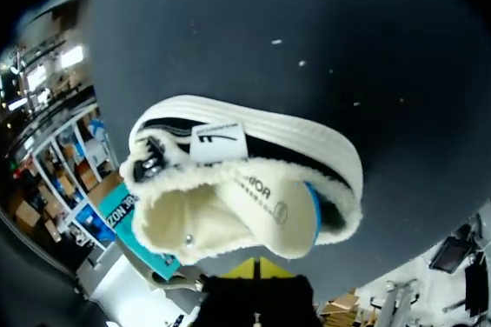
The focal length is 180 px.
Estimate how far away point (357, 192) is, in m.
0.101
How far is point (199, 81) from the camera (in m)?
0.142
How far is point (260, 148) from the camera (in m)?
0.107
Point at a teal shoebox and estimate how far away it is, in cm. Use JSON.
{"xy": [117, 205], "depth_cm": 44.3}
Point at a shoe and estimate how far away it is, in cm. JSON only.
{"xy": [212, 206], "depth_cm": 15.8}
